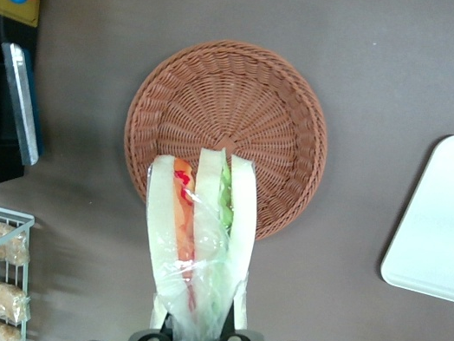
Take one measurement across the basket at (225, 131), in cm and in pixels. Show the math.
True span ≈ 28.7 cm
Endpoints: (132, 100), (324, 165)
Span in the image = sqrt((324 - 132)^2 + (165 - 100)^2) = 203 px
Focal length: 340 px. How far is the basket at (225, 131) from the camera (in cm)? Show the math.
Distance from the camera = focal length * true span / span in the image = 340 * 28.7 / 203 = 48.1 cm
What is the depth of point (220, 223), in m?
0.154
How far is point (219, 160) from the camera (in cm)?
17.5
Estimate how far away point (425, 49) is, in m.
0.467
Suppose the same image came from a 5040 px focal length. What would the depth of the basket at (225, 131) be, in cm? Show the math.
Distance from the camera = focal length * true span / span in the image = 5040 * 28.7 / 203 = 712.6 cm
